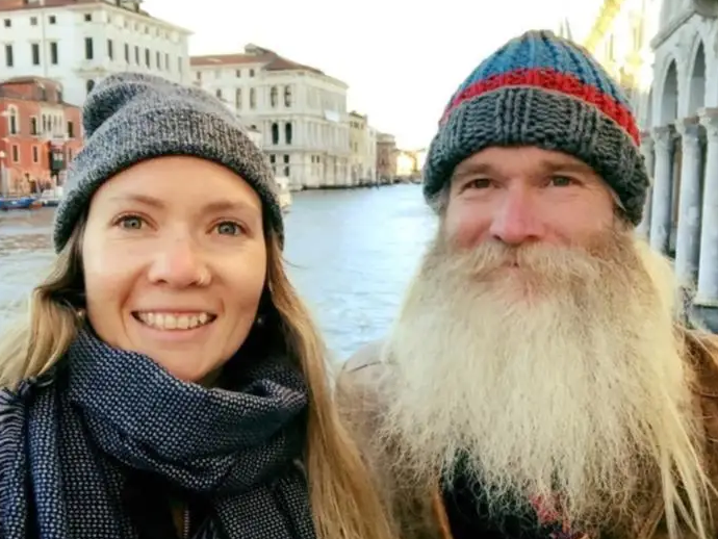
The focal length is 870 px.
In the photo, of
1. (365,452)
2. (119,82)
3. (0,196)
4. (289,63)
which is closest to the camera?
(119,82)

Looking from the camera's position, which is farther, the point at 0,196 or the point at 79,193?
the point at 0,196

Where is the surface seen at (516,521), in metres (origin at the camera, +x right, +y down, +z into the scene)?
(0.27, 0.44, 1.50)

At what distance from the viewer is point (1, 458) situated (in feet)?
3.39

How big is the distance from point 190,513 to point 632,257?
93 centimetres

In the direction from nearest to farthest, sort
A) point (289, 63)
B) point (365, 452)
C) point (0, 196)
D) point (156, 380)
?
point (156, 380)
point (365, 452)
point (0, 196)
point (289, 63)

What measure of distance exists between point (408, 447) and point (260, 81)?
71.7 meters

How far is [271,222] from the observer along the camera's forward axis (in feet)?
4.44

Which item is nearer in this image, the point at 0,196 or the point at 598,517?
the point at 598,517

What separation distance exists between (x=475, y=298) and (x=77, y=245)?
71cm

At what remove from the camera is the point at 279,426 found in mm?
1233

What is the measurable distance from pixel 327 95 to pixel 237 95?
373 inches

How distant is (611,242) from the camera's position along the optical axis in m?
1.60

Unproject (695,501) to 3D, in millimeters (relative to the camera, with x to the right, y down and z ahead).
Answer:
(537, 370, 1383)

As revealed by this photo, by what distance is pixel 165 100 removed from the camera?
1261mm

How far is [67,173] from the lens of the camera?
1.27m

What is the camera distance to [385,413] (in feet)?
5.59

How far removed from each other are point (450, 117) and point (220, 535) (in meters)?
0.90

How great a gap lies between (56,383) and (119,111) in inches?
16.1

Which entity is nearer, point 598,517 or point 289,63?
point 598,517

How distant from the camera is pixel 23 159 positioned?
125ft

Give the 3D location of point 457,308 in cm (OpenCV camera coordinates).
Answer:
(18, 7, 162)

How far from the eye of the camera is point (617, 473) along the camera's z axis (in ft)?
4.80
